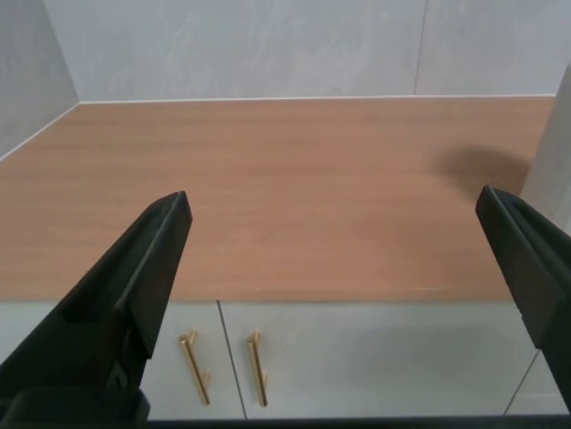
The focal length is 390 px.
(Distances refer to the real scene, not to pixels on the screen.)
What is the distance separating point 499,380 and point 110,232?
1.849 ft

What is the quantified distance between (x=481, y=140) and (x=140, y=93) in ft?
2.434

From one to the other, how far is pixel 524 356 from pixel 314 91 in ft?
2.193

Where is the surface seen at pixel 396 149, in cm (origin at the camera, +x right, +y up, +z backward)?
(19.5, 11.4, -67.0)

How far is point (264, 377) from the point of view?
1.727 feet

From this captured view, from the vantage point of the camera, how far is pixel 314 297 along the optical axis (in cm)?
40.9

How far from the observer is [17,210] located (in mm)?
570

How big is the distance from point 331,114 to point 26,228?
1.870ft

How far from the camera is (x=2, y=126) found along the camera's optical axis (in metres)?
0.718

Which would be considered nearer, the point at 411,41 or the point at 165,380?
the point at 165,380

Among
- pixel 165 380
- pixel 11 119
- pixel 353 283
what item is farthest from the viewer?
pixel 11 119

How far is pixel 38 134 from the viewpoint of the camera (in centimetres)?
79.6

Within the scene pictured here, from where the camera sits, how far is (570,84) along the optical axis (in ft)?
1.178

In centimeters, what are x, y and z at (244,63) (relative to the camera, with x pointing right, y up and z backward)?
(-8.9, 33.1, -85.9)

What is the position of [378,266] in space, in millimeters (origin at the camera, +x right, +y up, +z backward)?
(107, -59, -437)

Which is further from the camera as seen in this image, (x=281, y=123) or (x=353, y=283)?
(x=281, y=123)

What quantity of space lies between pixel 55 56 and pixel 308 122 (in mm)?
559

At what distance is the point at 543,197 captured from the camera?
408 mm

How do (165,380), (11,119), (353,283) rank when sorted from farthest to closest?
(11,119) > (165,380) > (353,283)

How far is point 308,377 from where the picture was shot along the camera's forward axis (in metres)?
0.523

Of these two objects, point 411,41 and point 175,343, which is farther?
point 411,41

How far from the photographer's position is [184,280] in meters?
0.434

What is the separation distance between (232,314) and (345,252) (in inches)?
5.84
